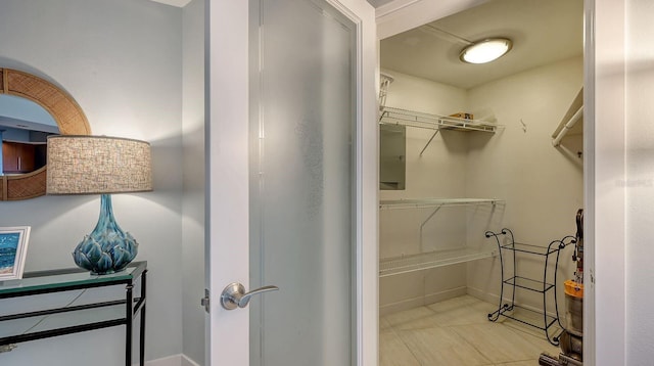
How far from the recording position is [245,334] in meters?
0.81

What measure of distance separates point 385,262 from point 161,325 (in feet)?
5.71

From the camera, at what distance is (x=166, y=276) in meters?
1.93

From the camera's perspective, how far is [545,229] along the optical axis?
267cm

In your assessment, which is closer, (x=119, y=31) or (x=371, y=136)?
(x=371, y=136)

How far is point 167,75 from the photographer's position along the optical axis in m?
1.95

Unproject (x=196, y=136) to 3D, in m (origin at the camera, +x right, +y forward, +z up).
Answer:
(-0.80, 1.86, 0.28)

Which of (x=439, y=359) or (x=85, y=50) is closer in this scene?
(x=85, y=50)

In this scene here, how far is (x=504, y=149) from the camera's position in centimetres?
297

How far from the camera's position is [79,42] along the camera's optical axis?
169 cm

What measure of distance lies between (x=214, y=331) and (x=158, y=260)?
1397mm

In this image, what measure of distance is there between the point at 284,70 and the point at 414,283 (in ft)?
8.21

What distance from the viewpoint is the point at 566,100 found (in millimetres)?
2541

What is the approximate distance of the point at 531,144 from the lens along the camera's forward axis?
2.76 metres

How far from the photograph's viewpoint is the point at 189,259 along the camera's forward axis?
1.91 meters

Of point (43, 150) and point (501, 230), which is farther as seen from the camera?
point (501, 230)

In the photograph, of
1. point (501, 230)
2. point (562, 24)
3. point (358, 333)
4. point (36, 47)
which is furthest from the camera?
point (501, 230)

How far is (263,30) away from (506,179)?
2.84 metres

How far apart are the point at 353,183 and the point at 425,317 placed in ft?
6.69

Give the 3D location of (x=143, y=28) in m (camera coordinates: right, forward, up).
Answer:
(-1.13, 1.88, 0.96)

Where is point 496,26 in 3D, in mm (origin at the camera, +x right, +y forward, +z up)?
(1123, 2020, 1042)

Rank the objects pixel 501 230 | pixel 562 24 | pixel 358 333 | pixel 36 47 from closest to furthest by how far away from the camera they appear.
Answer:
pixel 358 333 < pixel 36 47 < pixel 562 24 < pixel 501 230

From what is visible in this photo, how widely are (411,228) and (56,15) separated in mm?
2901
